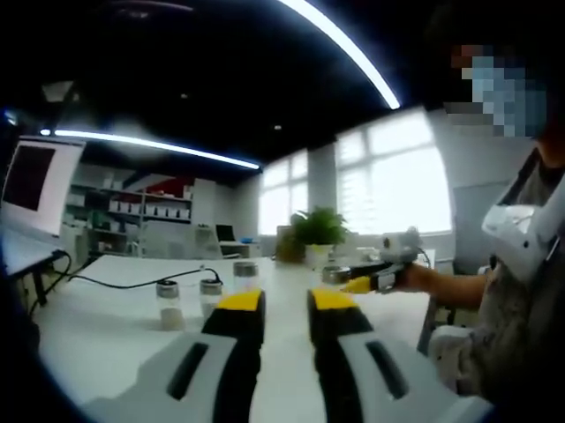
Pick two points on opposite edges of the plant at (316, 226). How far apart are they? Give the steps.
Actual size ≈ 31.7 cm
Opposite edges: (292, 226), (342, 226)
Size in the image = 342 − 292 = 50 px
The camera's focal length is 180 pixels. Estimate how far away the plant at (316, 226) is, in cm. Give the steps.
Depth = focal length × actual size ÷ size in the image = 180 × 31.7 ÷ 50 = 114.1 cm
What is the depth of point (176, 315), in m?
0.248
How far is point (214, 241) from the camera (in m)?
2.016
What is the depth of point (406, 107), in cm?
202.9
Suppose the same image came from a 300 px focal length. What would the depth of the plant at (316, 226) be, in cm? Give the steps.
Depth = focal length × actual size ÷ size in the image = 300 × 31.7 ÷ 50 = 190.2 cm
